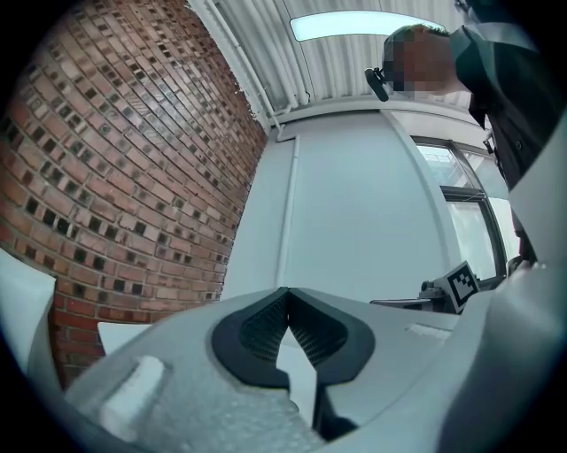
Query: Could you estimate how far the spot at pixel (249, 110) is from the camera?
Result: About 1009 mm from the camera.
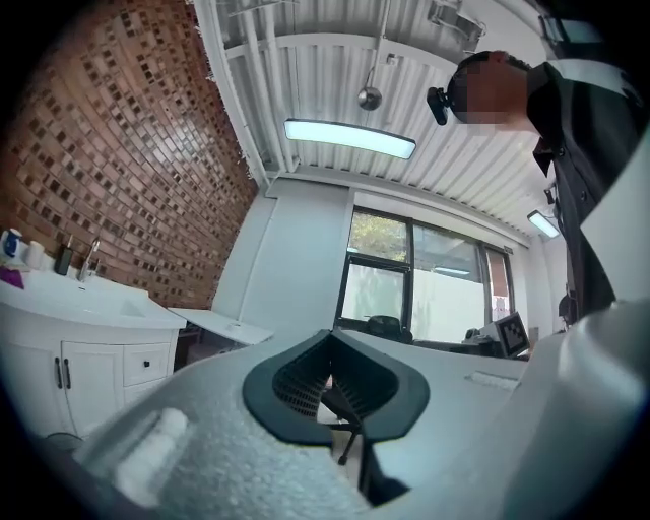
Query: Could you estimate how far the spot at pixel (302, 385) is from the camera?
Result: About 64 mm from the camera.
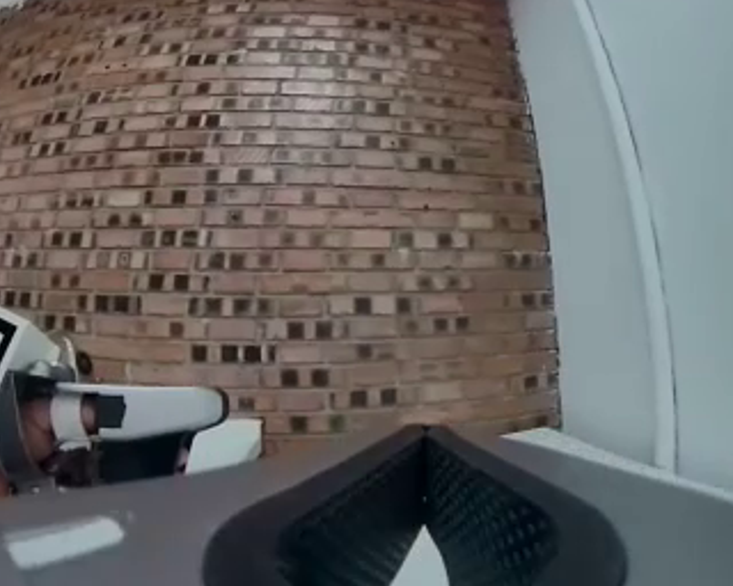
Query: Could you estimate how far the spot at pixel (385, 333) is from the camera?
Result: About 917 mm from the camera.
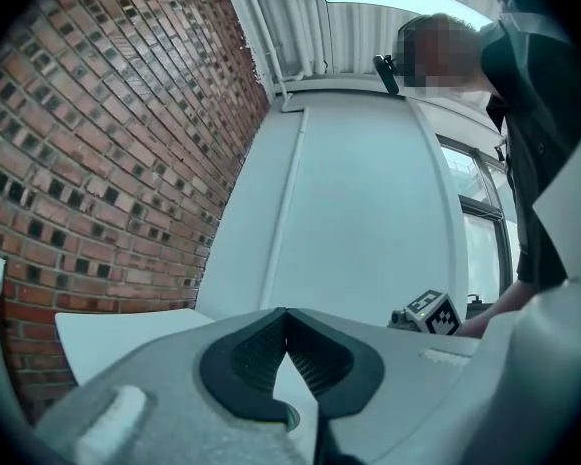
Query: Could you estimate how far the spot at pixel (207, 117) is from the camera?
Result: About 598 mm from the camera.
